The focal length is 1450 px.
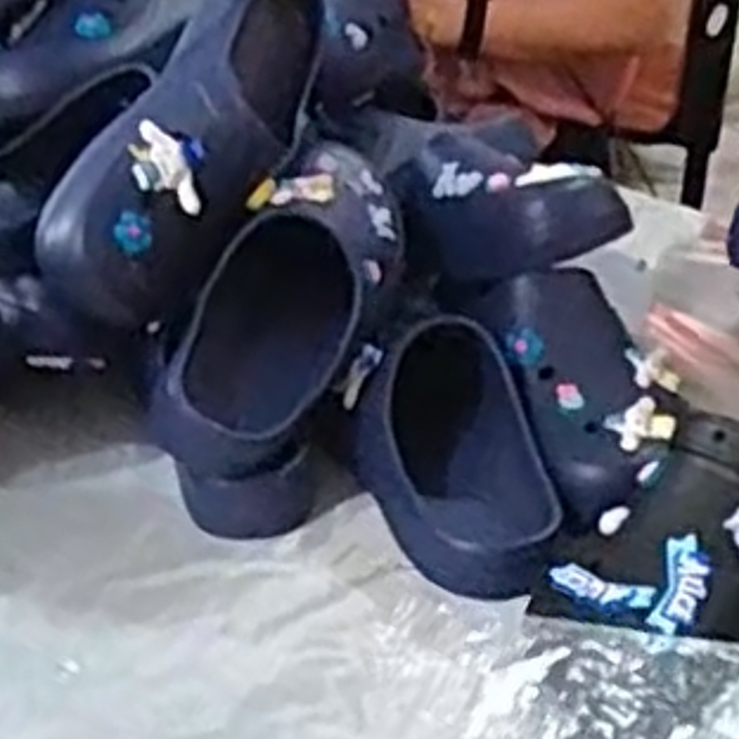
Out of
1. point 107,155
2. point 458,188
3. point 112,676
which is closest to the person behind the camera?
point 112,676

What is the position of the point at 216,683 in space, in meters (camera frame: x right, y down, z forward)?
(-0.083, 0.170, 0.775)

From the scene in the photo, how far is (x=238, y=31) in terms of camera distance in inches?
38.13

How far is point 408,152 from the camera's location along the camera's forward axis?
3.673ft

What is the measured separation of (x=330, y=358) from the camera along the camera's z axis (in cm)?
91.1

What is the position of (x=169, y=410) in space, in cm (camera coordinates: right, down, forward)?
(-12.2, 2.5, 87.8)

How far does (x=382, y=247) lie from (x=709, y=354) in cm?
28.8

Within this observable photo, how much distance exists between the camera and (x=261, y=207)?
3.086 ft

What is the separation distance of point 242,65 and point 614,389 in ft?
1.053

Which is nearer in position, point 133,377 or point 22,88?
point 133,377

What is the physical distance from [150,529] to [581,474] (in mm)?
269

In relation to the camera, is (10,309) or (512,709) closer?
(512,709)

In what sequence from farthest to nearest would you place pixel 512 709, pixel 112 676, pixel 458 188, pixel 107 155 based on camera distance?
pixel 458 188
pixel 107 155
pixel 112 676
pixel 512 709

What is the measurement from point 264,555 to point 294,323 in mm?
146

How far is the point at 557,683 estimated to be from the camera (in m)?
0.626

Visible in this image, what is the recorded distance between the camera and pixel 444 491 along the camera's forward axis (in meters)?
0.915

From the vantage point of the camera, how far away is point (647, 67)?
5.925 ft

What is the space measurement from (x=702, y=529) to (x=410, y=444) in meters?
0.229

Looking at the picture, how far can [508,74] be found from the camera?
1704mm

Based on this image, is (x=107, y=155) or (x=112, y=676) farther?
(x=107, y=155)

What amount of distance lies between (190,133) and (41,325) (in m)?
0.169

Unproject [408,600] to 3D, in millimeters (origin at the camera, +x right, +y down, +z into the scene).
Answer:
(23, 135, 843)

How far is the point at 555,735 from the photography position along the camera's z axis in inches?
23.55
